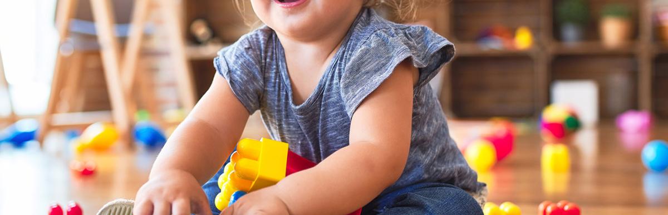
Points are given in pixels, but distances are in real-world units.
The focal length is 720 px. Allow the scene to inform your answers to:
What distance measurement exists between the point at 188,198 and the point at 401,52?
0.84 feet

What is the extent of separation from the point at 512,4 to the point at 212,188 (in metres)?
3.13

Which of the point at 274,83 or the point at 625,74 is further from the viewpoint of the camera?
the point at 625,74

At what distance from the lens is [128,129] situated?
7.41ft

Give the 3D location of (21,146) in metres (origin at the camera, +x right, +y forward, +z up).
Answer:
(-1.01, 2.33, -0.13)

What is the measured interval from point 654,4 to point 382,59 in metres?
3.20

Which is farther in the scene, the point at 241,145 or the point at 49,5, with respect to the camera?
the point at 49,5

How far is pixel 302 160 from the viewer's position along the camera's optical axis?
748 millimetres

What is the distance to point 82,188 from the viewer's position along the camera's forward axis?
138cm

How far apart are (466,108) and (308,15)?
323 cm

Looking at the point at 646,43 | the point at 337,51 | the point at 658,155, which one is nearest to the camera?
the point at 337,51

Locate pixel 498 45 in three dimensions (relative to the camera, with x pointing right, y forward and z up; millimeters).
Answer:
(807, 3535, 303)

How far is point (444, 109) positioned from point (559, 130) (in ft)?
4.47

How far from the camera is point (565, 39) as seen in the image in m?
3.61

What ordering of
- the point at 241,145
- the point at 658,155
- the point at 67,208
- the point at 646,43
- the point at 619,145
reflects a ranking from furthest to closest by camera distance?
the point at 646,43 > the point at 619,145 > the point at 658,155 > the point at 67,208 > the point at 241,145

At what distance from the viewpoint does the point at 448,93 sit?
3707mm

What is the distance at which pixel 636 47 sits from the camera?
135 inches

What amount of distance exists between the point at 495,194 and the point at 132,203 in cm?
75

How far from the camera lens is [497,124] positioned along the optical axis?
8.51 feet

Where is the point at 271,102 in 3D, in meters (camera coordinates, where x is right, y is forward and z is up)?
(-0.07, 0.83, 0.01)

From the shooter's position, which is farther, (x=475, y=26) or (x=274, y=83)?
(x=475, y=26)

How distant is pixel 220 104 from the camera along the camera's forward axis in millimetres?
784

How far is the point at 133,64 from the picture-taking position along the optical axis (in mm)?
2516
